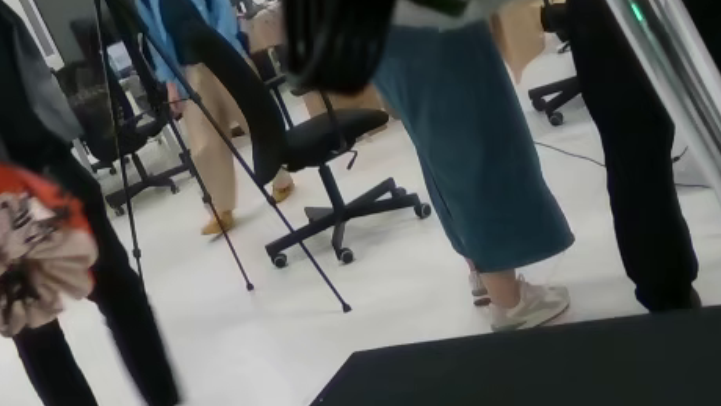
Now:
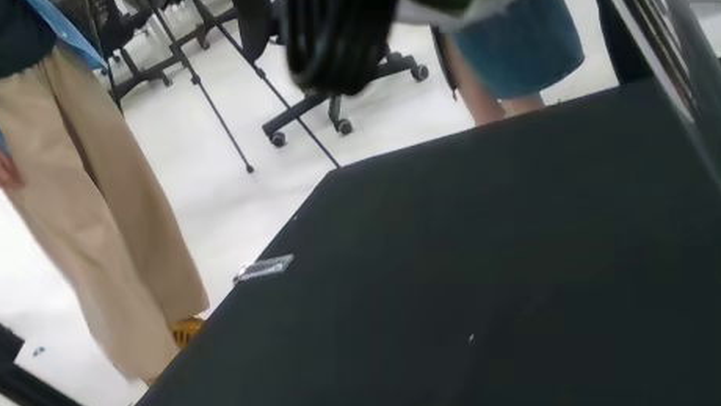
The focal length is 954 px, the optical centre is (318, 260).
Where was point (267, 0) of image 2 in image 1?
[282, 128]
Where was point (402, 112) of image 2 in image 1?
[403, 246]
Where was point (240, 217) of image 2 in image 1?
[237, 335]
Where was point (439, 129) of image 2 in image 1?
[440, 272]
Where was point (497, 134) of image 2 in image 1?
[515, 343]
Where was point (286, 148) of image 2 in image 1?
[286, 269]
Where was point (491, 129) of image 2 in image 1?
[509, 337]
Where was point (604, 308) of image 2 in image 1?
out of view
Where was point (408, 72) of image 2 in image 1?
[411, 209]
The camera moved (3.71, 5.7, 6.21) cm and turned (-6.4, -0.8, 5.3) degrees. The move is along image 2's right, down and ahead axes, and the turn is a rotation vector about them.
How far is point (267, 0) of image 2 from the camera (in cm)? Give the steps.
Match in image 1: (282, 128)
Lens distortion: small
Without the rotation = (282, 128) rotated by (6.4, 0.8, -5.3) degrees = (277, 21)
Disparity in y = 21 - 0 = 21 px
Pixels from centre = 21 - 260 = -239 px
Depth = (focal length * move down - pixels from centre * move ahead) / disparity = (954 * 5.7 - (-239) * 6.21) / 21 = (5437.8 - (-1484.19)) / 21 = 6921.99 / 21 = 329.6 cm
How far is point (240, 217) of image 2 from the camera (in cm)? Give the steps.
Match in image 1: (237, 335)
Lens distortion: small
Without the rotation = (237, 335) rotated by (6.4, 0.8, -5.3) degrees = (253, 235)
Disparity in y = 235 - 217 = 18 px
Pixels from centre = 235 - 260 = -25 px
Depth = (focal length * move down - pixels from centre * move ahead) / disparity = (954 * 5.7 - (-25) * 6.21) / 18 = (5437.8 - (-155.25)) / 18 = 5593.05 / 18 = 310.7 cm
